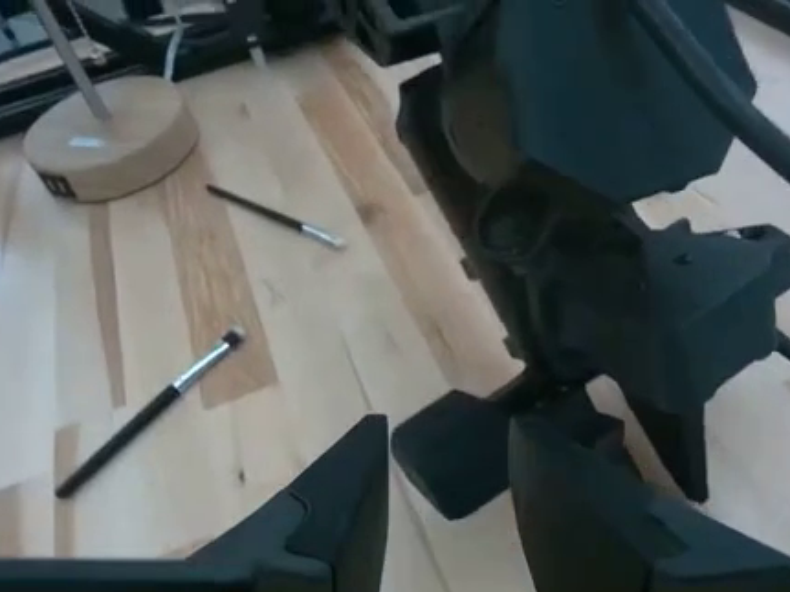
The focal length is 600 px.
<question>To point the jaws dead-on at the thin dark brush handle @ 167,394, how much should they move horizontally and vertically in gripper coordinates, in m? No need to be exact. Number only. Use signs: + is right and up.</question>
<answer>[-0.14, -0.10]</answer>
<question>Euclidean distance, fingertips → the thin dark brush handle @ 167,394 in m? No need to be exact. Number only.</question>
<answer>0.28</answer>
